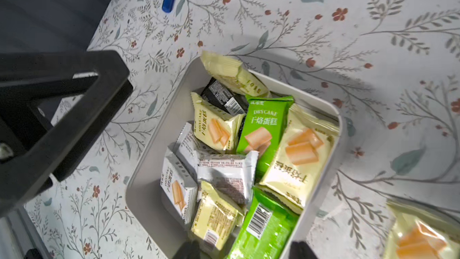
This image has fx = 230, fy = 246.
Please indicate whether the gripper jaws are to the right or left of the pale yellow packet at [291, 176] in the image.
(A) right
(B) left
B
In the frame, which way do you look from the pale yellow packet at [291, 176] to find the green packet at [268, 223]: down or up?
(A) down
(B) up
A
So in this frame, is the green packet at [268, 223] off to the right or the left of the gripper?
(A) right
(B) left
A
